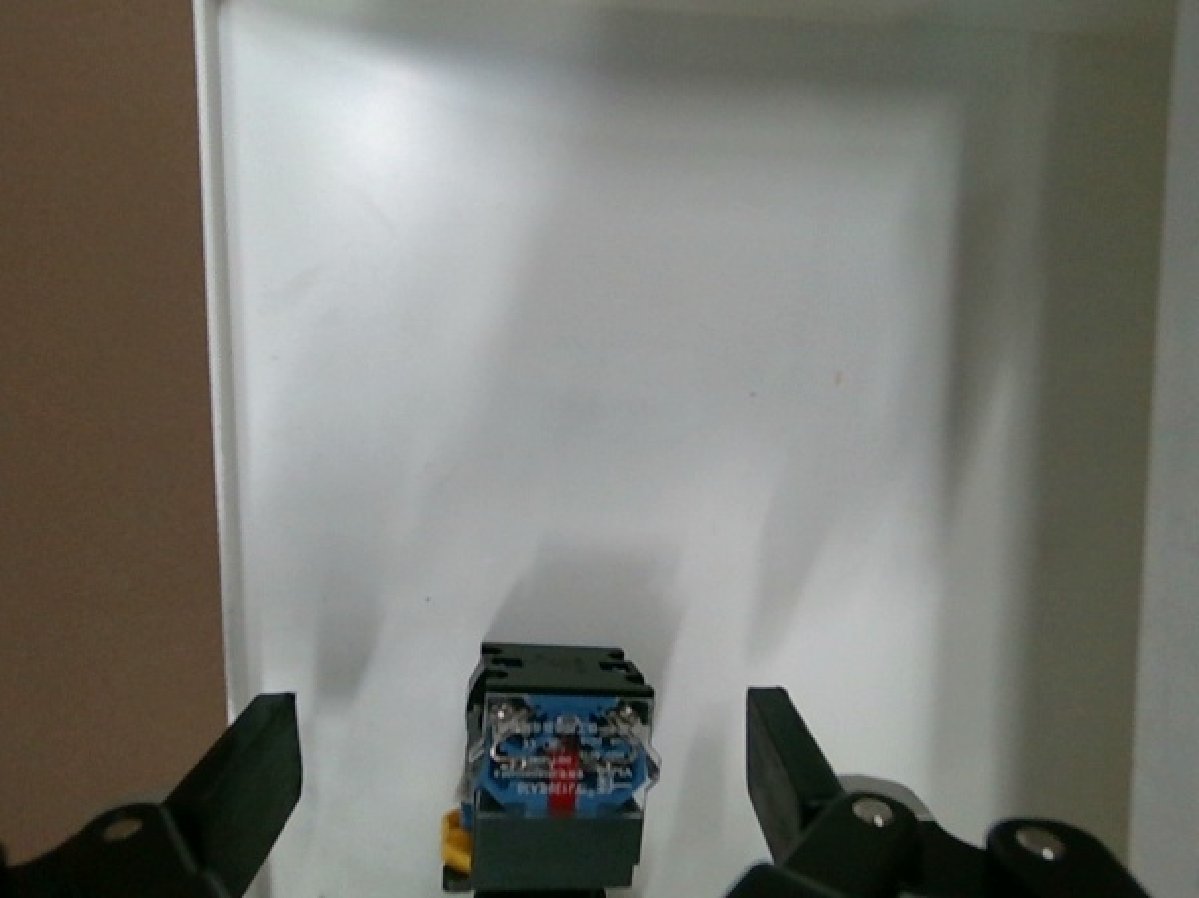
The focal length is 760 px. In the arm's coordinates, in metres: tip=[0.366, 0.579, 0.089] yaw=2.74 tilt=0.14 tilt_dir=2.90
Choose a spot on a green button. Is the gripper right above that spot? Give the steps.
Green button: at (560, 765)
Going straight down, the gripper lands at: (523, 705)
Error right in the picture ≈ 0.006 m
Error up in the picture ≈ -0.003 m
Picture right, in the arm's axes = (cos(yaw), sin(yaw)) = (cos(2.74), sin(2.74)) = (-0.920, 0.391)
Picture up, in the arm's axes = (-sin(yaw), cos(yaw)) = (-0.391, -0.920)
Move = error right × picture right + error up × picture up = 0.006 × (-0.920, 0.391) + (-0.003) × (-0.391, -0.920) = (-0.004, 0.005) m
Target = tip + move = (0.366, 0.579) + (-0.004, 0.005) = (0.362, 0.584) m
Distance to move = √((-0.004)² + 0.005²) = 0.006 m
Lined up (within 0.02 m)? 0.006 < 0.02, so yes
